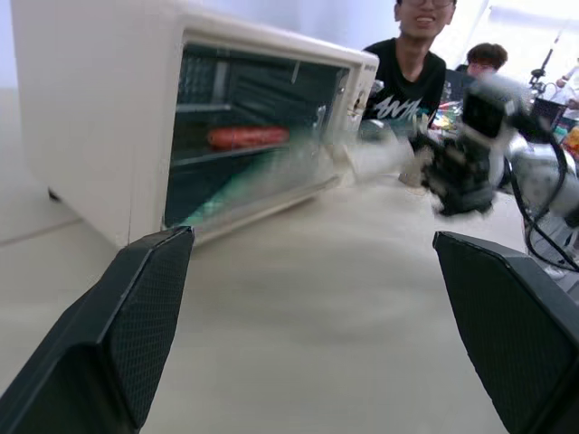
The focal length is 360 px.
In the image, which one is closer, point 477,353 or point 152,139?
point 477,353

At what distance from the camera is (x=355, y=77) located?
0.414 meters

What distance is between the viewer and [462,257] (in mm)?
88

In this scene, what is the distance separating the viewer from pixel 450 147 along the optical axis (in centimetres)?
37.0

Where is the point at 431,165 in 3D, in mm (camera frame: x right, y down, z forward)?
(156, -58, 389)

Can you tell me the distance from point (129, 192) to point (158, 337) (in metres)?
0.198

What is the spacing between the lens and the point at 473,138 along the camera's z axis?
13.59 inches

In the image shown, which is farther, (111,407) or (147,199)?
(147,199)

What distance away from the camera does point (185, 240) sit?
0.095 m

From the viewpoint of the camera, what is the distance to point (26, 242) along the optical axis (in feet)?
0.909

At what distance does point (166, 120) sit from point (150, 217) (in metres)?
0.069

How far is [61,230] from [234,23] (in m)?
0.224

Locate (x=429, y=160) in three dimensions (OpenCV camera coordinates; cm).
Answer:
(15.4, -6.4, 39.2)

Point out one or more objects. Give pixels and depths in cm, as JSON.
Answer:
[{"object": "person", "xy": [412, 63], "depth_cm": 98.3}]

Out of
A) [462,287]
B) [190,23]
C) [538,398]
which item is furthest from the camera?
[190,23]

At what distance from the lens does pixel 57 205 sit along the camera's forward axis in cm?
32.5

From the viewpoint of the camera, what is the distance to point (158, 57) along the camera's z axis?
0.657 feet
